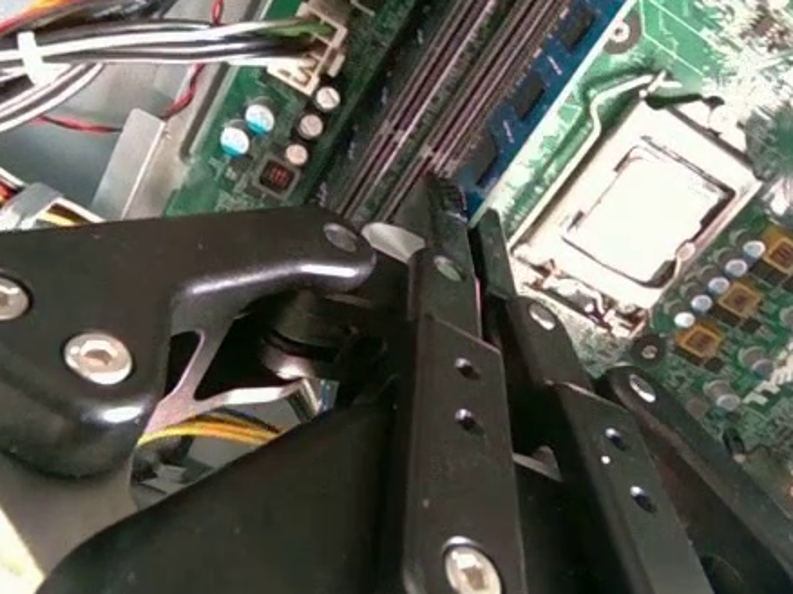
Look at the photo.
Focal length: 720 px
If the image were flipped top to bottom before planning, on which side, right or left, would the processor socket appear? Answer: right
To centre the processor socket in the photo, should the processor socket be slid right or left, as seen from the camera? Answer: left
